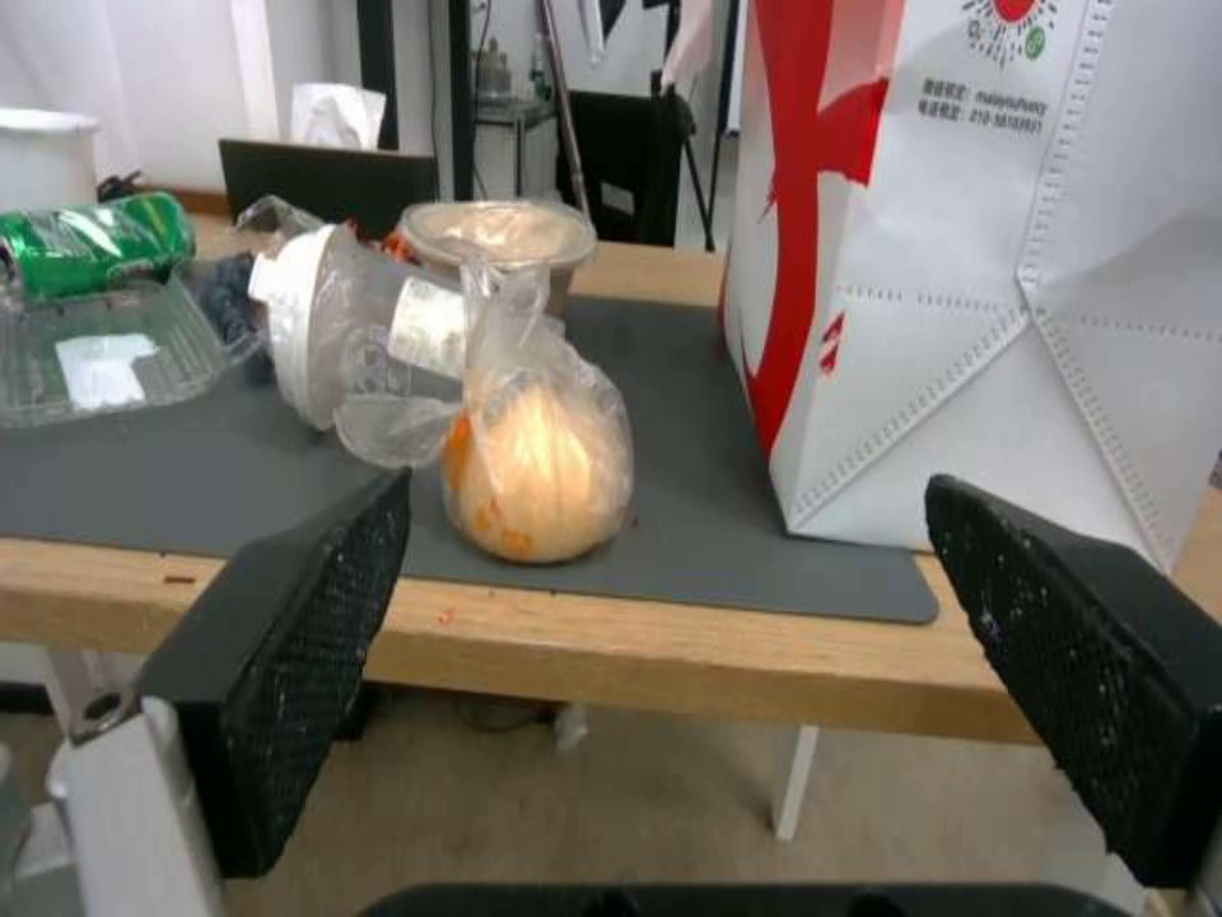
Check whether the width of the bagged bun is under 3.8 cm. no
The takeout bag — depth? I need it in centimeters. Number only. 26.4
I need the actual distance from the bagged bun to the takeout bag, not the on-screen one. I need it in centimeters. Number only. 20.8
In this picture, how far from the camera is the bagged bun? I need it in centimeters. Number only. 27.3
